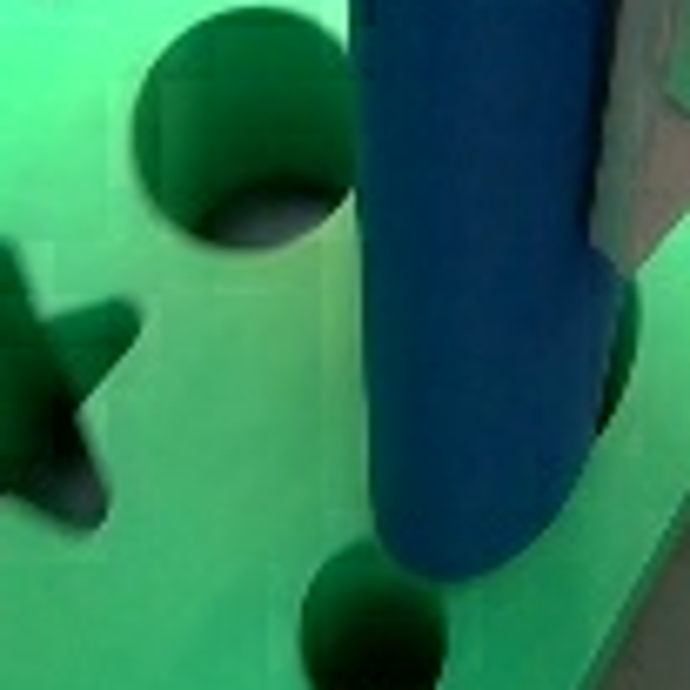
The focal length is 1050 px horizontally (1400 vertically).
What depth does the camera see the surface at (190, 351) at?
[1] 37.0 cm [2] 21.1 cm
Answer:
[2]
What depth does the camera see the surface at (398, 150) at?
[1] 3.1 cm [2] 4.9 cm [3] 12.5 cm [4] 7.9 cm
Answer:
[3]
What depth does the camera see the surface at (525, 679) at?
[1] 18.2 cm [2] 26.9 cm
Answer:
[1]
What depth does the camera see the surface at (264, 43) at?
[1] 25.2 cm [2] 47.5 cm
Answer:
[1]
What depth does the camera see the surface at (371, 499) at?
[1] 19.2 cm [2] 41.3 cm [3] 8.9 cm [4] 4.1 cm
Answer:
[1]
